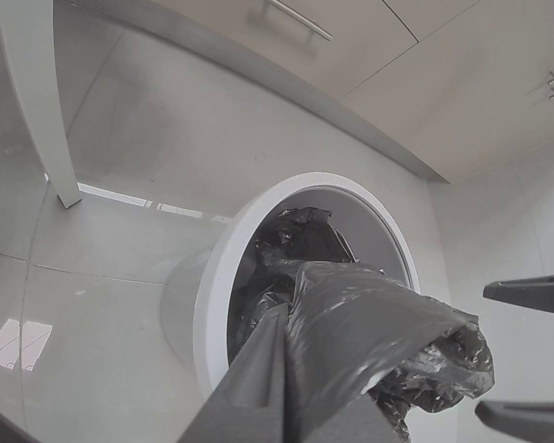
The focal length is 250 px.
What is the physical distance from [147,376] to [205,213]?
252 millimetres

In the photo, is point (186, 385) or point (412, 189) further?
point (412, 189)

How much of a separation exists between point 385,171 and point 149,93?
76.0 cm

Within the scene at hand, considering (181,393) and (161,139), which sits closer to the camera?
(181,393)

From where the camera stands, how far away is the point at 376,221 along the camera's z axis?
0.247 metres

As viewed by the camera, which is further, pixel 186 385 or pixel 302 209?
pixel 186 385

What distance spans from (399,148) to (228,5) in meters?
0.742

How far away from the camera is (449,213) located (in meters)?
0.960

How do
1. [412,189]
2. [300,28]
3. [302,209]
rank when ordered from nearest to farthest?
[302,209] → [300,28] → [412,189]

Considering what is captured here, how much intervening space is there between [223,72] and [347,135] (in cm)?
42.8

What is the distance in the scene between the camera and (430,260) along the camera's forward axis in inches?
34.16

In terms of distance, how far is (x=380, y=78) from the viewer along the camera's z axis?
1.480 ft

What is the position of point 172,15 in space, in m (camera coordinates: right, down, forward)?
(-0.202, -0.377, 0.345)

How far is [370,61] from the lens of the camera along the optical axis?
410 millimetres

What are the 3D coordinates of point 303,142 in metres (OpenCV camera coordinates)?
(0.065, -0.194, 0.585)

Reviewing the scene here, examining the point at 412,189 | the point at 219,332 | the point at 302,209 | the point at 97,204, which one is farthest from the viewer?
the point at 412,189

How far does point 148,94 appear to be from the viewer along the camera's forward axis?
1.216 feet

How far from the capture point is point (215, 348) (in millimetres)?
115

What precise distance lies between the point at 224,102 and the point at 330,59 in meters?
0.233

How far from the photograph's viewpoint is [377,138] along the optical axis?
30.12 inches

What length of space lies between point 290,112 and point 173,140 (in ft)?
1.066

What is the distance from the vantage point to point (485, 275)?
2.629 feet

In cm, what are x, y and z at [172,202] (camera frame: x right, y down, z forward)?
(-16.1, -2.7, 36.5)
